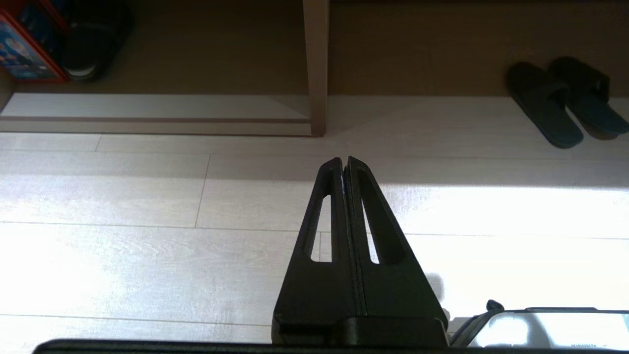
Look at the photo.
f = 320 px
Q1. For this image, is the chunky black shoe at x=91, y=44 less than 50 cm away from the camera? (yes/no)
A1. no

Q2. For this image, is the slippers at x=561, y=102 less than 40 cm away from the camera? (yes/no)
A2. no

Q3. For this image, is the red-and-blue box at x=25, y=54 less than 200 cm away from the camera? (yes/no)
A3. yes

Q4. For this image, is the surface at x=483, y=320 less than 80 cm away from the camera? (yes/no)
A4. yes

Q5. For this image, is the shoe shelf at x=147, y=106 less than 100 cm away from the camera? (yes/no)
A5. yes

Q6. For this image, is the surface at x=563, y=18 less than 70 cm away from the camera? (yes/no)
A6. no

